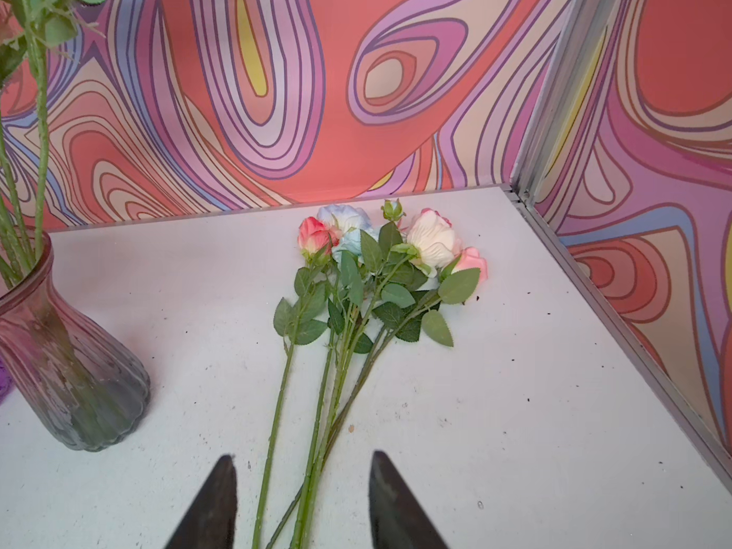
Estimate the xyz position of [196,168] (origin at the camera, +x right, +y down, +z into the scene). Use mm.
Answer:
(-306, -179, 586)

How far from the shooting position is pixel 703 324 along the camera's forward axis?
17.86 inches

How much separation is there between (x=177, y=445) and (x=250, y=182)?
17.01 inches

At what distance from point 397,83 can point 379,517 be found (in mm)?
590

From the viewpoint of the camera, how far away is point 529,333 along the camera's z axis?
1.551ft

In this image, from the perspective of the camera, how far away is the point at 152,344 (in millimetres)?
420

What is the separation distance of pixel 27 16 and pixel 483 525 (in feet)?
1.59

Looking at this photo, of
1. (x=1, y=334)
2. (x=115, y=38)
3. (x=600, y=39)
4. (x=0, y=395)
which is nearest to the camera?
(x=1, y=334)

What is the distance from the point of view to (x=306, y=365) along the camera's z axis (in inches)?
16.52

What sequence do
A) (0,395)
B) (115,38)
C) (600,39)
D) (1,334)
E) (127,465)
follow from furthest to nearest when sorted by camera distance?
1. (600,39)
2. (115,38)
3. (0,395)
4. (127,465)
5. (1,334)

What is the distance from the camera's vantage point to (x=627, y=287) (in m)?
0.54

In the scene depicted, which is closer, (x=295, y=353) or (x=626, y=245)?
(x=295, y=353)

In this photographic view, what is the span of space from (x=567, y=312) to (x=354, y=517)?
347 millimetres

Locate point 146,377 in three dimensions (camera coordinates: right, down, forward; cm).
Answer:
(-25.7, 11.3, 37.2)

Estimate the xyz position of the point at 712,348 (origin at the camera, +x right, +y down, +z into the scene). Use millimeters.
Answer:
(349, 71, 448)

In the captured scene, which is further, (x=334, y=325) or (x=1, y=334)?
(x=334, y=325)

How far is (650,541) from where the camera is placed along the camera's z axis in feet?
1.12

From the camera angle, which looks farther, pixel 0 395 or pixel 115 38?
pixel 115 38

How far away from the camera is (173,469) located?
33.0 centimetres

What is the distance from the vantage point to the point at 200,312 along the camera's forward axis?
18.15 inches

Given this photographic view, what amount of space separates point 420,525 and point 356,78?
1.914 ft

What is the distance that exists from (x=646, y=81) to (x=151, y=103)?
0.67 metres

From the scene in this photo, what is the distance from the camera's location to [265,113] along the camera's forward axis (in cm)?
55.4
